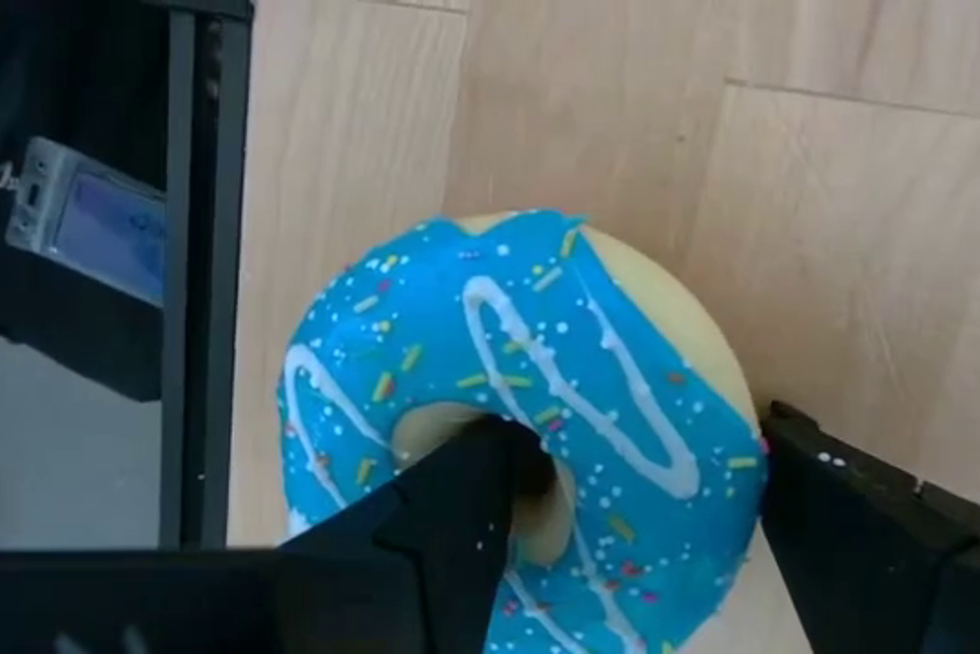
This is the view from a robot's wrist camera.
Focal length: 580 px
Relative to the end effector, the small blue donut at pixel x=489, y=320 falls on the left.
